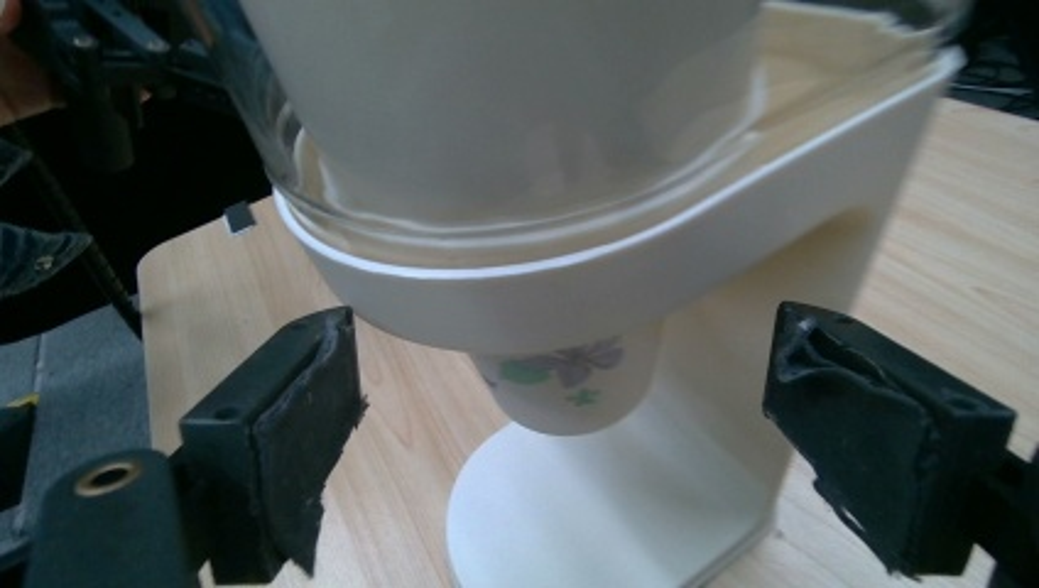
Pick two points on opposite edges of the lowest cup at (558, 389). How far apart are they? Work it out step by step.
True size ≈ 4.1 cm
Endpoints: (499, 400), (653, 372)
Apparent size = √((653 − 499)² + (400 − 372)²) = 157 px
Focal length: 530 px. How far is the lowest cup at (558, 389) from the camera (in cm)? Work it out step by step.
Depth = focal length × true size ÷ apparent size = 530 × 4.1 ÷ 157 = 13.8 cm
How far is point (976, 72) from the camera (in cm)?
159.1
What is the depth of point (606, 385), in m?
0.13
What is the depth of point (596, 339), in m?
0.08
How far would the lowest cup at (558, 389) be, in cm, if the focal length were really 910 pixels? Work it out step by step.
Depth = focal length × true size ÷ apparent size = 910 × 4.1 ÷ 157 = 23.8 cm
